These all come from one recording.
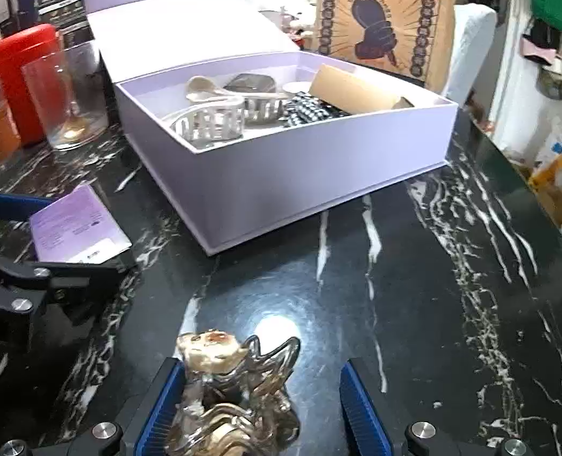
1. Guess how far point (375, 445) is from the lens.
6.6 cm
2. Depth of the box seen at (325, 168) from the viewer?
18.6 cm
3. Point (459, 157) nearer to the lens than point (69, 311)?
No
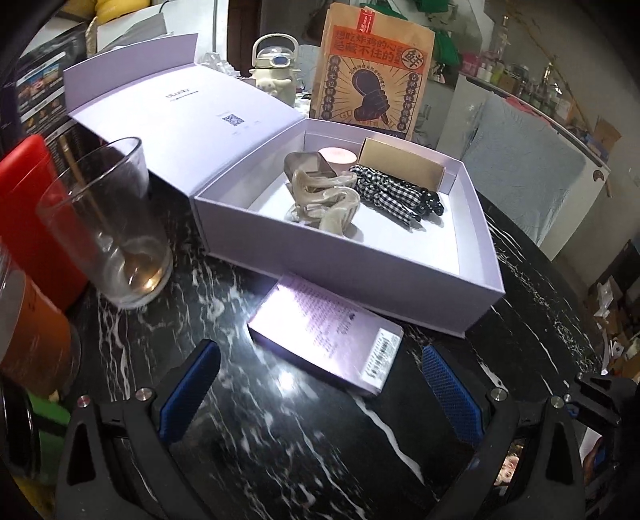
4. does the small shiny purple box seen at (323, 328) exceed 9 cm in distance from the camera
Yes
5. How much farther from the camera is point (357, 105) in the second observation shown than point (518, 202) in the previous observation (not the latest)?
5.2 cm
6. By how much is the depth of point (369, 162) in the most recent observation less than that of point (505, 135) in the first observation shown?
141.4 cm
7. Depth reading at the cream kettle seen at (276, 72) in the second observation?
35.6 cm
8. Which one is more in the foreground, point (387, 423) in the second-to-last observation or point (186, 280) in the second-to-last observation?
Point (387, 423) in the second-to-last observation
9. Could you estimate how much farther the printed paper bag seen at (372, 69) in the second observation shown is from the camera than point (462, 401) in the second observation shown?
17.6 cm
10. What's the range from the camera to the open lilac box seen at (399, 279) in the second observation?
14.6 cm
